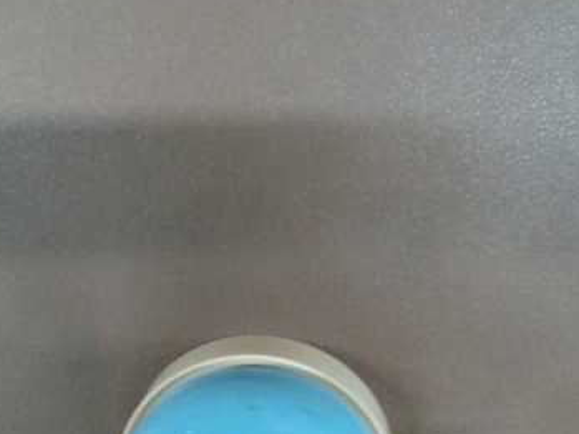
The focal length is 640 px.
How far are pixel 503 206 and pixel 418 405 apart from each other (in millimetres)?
50

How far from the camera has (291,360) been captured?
0.454 feet

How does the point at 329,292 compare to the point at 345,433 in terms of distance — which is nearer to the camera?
the point at 345,433

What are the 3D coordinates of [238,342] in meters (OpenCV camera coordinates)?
(-0.012, 0.029, 0.147)

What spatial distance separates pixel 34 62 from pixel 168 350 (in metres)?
0.072

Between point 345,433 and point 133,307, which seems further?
point 133,307

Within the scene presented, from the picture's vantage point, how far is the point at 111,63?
0.472 feet

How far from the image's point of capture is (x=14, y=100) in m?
0.146

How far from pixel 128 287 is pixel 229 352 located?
29 millimetres

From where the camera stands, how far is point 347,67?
140 millimetres

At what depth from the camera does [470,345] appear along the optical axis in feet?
0.476

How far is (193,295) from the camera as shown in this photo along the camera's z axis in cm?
14.9

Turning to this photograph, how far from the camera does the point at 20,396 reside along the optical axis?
155 mm

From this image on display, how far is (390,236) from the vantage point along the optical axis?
144mm

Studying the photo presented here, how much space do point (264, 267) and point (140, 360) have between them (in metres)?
0.038

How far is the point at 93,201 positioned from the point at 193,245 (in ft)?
0.082

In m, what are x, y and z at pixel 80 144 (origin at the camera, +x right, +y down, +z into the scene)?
(-0.047, -0.016, 0.146)

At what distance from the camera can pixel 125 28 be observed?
0.143 metres

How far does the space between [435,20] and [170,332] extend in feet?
0.300

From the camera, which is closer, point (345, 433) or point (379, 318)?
point (345, 433)

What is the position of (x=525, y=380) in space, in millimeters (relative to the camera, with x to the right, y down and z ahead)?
(54, 38, 145)
